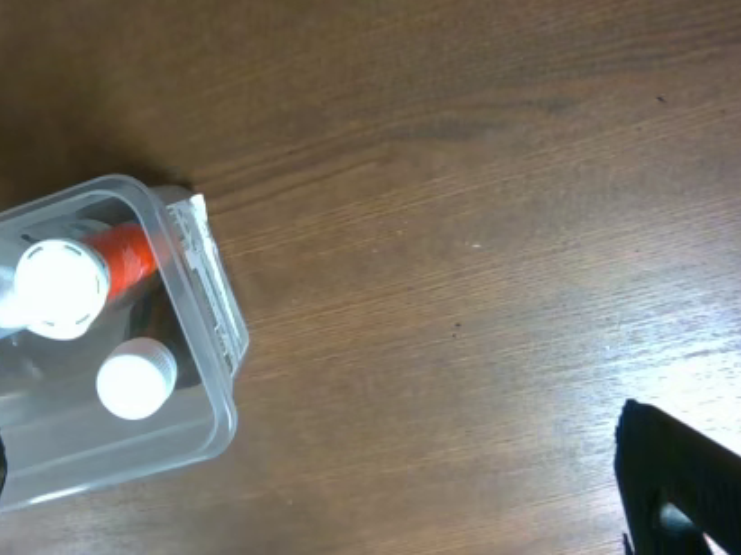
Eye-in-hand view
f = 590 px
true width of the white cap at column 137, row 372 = 3 centimetres
